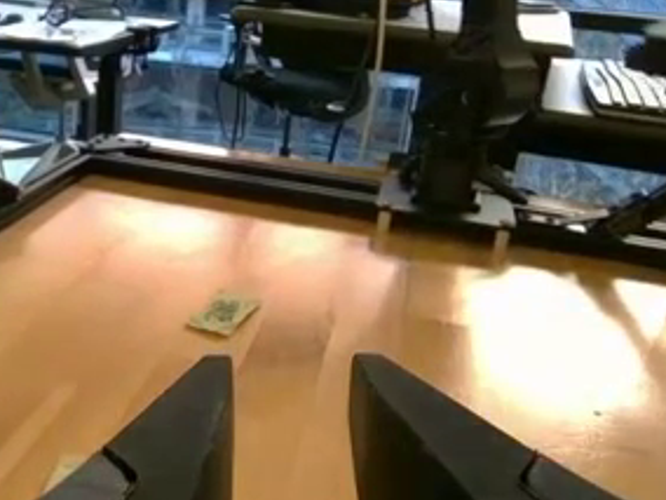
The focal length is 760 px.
In this picture, how far from the camera is the spot at (228, 254)? (Unit: cm)
63.6 cm
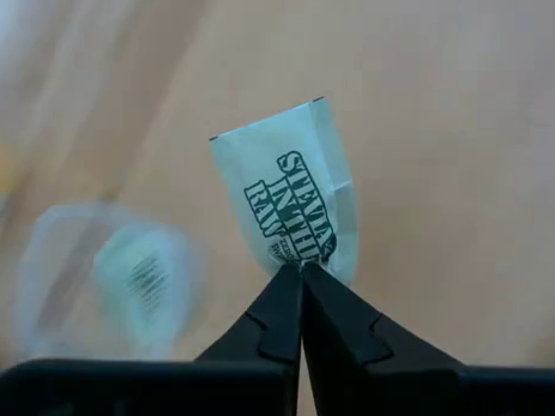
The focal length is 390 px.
In this picture, how far from the camera is the spot at (23, 337)? (Unit: cm)
24.7 cm
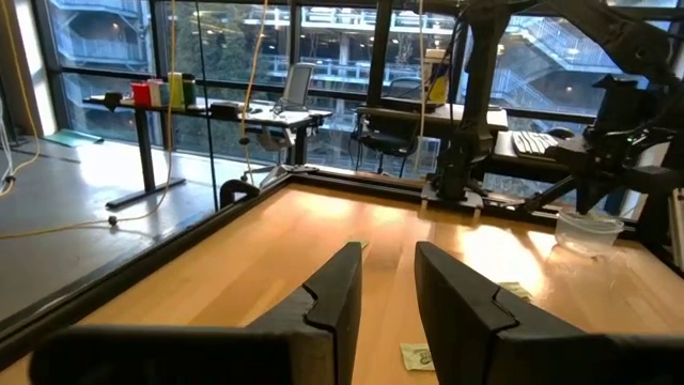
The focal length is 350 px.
In this picture, how far from the camera is the spot at (401, 72)? (Unit: cm)
308.1 cm
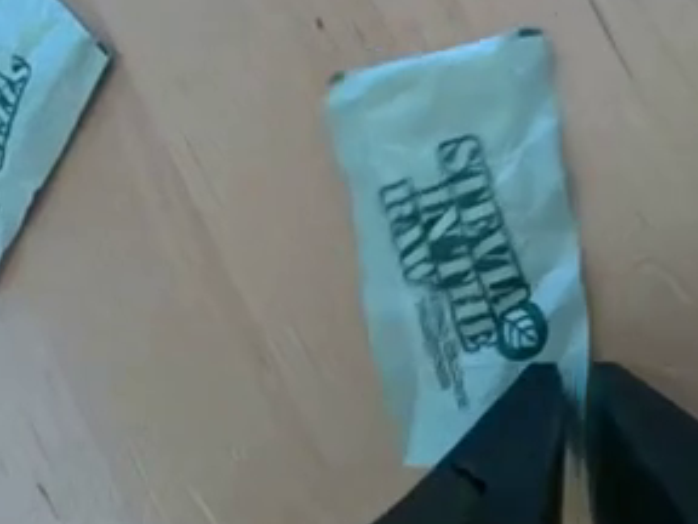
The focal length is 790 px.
In this picture, how far from the camera is the spot at (616, 277)? (Unit: cm)
9.6 cm
